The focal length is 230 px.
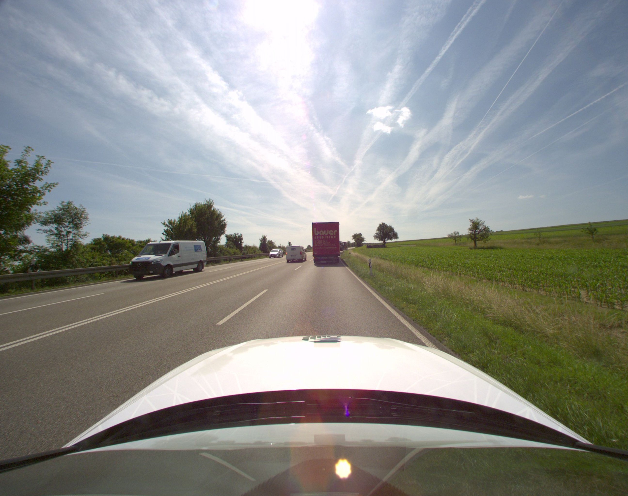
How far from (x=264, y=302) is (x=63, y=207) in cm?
1578

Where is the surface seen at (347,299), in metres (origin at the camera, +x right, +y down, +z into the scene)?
(0.86, 1.57, 7.00)

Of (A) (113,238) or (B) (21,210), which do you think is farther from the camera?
(A) (113,238)

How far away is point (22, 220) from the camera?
11532 millimetres

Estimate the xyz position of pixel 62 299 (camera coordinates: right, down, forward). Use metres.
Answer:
(-8.99, 1.82, 8.27)

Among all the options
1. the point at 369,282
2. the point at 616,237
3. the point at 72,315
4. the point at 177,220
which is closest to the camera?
the point at 72,315

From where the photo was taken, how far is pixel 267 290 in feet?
28.6

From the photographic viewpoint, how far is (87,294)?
9.08 meters

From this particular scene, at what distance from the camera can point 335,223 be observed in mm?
21659

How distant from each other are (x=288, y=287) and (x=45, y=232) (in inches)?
602

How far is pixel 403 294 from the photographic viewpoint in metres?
7.27

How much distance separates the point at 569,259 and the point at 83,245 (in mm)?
38150

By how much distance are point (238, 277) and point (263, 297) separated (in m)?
6.47

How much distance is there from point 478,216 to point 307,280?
169 feet

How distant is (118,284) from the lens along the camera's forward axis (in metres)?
12.1

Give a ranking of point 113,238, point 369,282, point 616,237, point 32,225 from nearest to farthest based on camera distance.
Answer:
point 369,282 < point 32,225 < point 113,238 < point 616,237

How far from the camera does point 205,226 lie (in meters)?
28.3

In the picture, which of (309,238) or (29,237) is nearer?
(29,237)

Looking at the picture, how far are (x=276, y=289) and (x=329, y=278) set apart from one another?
343cm

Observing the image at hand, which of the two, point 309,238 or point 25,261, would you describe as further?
point 309,238

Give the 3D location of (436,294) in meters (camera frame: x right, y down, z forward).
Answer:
(3.80, 1.53, 7.58)

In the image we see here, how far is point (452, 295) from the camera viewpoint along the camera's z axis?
7.05 m

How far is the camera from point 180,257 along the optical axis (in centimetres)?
1560
